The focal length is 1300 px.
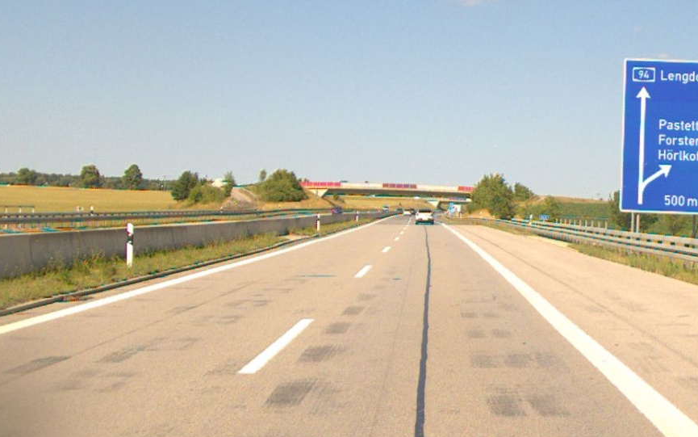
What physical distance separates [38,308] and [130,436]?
12875 millimetres

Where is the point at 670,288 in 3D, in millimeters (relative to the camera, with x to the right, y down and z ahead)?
(6591, 1377, 26231)

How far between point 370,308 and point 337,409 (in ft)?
35.5

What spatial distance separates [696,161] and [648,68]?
3.88 meters

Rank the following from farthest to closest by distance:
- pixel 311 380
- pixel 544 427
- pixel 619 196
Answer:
1. pixel 619 196
2. pixel 311 380
3. pixel 544 427

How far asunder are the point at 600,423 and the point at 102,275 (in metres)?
20.0

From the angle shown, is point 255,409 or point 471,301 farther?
point 471,301

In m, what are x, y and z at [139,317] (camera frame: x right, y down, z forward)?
(-3.02, 1.37, 19.29)

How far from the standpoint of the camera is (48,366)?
1342 cm

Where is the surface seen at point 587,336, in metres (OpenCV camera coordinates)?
(3.07, 1.45, 16.66)

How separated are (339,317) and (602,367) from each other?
6.41 m

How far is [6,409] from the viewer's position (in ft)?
34.6

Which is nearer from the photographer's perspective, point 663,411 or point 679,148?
point 663,411

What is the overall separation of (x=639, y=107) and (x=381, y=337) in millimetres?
34991

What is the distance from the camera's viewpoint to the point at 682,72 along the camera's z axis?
4906 cm

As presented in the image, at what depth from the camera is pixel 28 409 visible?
10547 mm

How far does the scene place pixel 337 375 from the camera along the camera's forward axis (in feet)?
41.0

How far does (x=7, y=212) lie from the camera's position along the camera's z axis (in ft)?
230

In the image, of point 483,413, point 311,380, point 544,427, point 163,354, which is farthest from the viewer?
point 163,354

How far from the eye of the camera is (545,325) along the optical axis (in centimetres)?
1791

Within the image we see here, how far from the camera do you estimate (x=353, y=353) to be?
1451 cm

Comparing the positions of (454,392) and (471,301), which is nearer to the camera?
(454,392)

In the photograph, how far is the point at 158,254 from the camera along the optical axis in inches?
1441
